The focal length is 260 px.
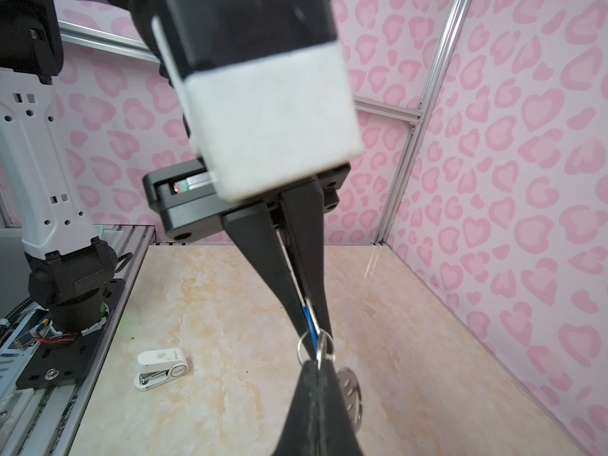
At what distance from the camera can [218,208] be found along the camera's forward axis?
11.2 cm

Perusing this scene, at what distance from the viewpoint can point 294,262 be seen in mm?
129

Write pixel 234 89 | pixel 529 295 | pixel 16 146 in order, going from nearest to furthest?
pixel 234 89 → pixel 16 146 → pixel 529 295

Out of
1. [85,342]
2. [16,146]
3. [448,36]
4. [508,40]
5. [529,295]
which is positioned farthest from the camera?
[448,36]

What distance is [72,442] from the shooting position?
0.310 meters

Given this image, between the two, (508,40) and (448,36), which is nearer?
(508,40)

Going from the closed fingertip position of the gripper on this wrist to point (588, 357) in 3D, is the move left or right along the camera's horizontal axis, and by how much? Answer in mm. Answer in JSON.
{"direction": "right", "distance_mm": 480}

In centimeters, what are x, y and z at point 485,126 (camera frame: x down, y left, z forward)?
(-22.8, -43.9, 59.6)

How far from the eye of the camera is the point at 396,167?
2.738ft

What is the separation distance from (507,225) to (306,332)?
0.611 metres

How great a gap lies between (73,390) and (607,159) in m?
0.870

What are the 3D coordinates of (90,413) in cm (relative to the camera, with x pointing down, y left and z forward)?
(21.9, 26.9, 33.4)

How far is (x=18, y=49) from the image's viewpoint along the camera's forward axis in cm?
28.1

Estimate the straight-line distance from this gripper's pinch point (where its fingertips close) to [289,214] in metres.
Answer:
0.063

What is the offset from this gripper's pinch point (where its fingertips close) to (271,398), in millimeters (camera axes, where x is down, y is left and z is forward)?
(187, 51, 290)

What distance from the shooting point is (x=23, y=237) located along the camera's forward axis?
336 millimetres

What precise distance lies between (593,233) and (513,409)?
31.6 cm

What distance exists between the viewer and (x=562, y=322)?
17.48 inches

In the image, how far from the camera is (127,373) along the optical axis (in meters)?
0.383

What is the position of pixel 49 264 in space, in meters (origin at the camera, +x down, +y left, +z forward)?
(0.043, 0.321, 0.338)

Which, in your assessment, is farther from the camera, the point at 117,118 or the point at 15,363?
the point at 117,118

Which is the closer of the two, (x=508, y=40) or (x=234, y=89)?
(x=234, y=89)

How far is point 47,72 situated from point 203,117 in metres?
0.399

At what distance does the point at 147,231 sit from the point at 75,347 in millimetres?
344

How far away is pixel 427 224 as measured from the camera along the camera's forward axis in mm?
749

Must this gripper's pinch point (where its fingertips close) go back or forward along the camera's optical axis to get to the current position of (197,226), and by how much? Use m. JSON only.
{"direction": "forward", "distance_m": 0.022}

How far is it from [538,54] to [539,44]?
17mm
